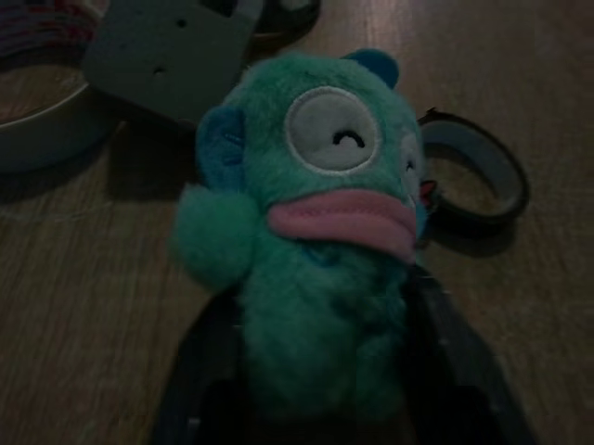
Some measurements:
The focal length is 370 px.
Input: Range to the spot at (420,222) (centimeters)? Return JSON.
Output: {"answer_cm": 9.2}
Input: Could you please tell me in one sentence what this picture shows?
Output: A teal plush toy with pink lips is between the dark fingers of a gripper, above a wooden surface with tape-like rings and a pale piece with holes in it.
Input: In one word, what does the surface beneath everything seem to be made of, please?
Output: Wood
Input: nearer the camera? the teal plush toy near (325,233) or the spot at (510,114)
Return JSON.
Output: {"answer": "teal plush toy near (325,233)"}
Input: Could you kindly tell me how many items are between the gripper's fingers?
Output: There is one item between the gripper's fingers.
